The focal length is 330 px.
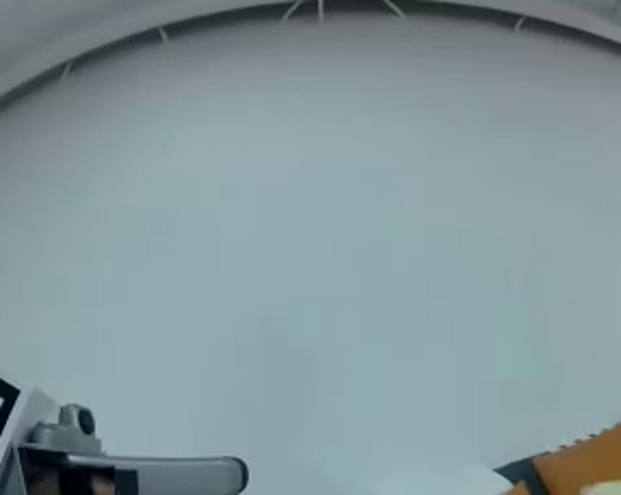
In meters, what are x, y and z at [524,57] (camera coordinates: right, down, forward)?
(0.997, -1.075, 1.441)

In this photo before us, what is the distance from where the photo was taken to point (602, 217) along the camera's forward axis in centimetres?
103.6

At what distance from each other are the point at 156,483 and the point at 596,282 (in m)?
1.386

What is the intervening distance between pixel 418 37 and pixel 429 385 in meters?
1.590

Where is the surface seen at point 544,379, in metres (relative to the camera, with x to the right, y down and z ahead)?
(0.749, 0.409, 0.820)

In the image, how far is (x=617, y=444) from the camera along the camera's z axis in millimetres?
566

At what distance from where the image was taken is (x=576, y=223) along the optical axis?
1.036 m

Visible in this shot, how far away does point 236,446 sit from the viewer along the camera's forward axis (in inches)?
34.36

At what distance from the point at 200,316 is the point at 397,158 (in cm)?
85.3

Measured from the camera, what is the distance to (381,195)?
1147 mm

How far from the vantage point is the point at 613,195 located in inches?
42.32

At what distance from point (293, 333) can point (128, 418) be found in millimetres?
593

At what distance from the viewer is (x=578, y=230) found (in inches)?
40.29

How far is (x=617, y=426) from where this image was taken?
0.619m

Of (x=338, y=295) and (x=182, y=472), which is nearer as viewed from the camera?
(x=182, y=472)

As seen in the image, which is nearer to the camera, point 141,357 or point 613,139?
point 141,357

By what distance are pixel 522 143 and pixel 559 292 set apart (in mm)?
667

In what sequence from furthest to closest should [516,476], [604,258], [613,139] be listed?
[613,139] → [604,258] → [516,476]

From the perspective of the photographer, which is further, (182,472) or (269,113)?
(269,113)

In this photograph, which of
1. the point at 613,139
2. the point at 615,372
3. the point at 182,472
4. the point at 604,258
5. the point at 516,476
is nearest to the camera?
the point at 182,472

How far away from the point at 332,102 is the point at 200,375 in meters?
1.088

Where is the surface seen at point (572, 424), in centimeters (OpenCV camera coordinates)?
(84.8, 56.6, 73.7)

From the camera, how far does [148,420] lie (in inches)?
36.94
